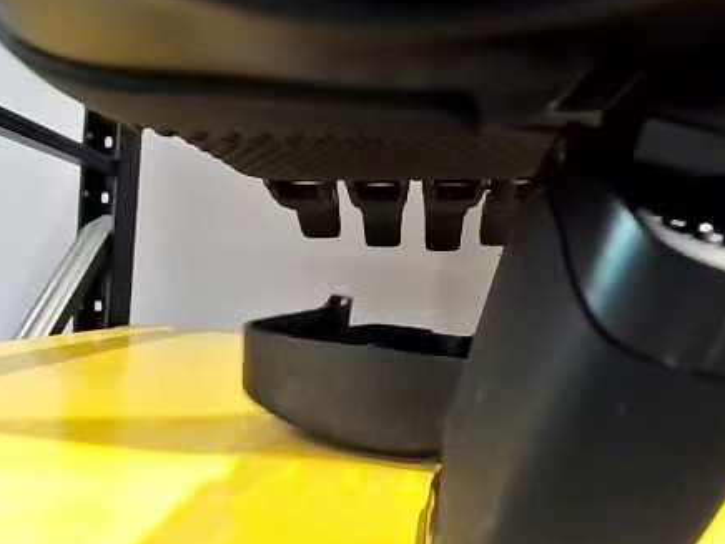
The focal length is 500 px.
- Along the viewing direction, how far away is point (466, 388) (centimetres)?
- 6.8 cm
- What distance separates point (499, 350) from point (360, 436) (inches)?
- 6.2 in
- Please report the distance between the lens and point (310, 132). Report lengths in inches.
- 2.9 in
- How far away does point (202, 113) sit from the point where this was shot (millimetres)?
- 69 mm
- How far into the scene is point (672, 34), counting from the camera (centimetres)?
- 4.5 cm
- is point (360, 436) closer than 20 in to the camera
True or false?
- true
